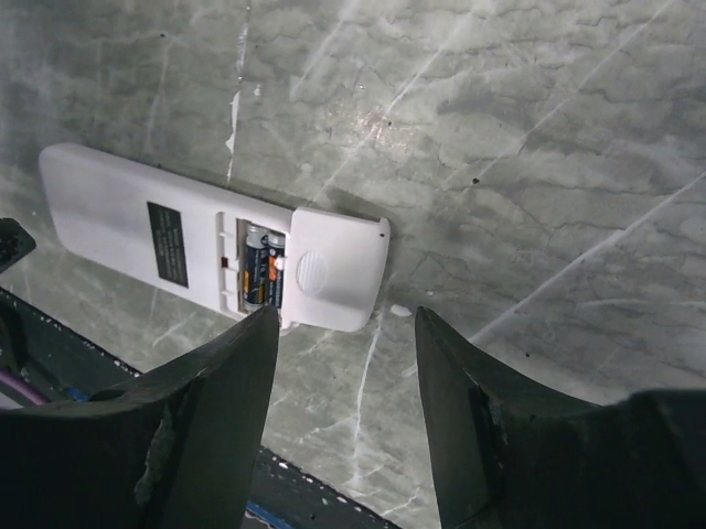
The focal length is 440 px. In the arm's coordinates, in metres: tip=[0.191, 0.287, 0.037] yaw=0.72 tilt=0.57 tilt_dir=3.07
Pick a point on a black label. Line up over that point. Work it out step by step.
Black label: at (166, 220)
Going straight down, the gripper lands at: (365, 293)
Offset right in the image ≈ -0.082 m
Offset up in the image ≈ 0.020 m
Image right, in the arm's axes = (cos(yaw), sin(yaw)) = (cos(0.72), sin(0.72)) = (0.752, 0.659)
Image up, in the arm's axes = (-sin(yaw), cos(yaw)) = (-0.659, 0.752)
Move = offset right × image right + offset up × image up = -0.082 × (0.752, 0.659) + 0.020 × (-0.659, 0.752) = (-0.075, -0.039) m
New position = tip + move = (0.191, 0.287) + (-0.075, -0.039) = (0.116, 0.248) m
Distance to move = √((-0.075)² + (-0.039)²) = 0.085 m
Lined up before moving (within 0.02 m)? 0.085 ≥ 0.02, so no
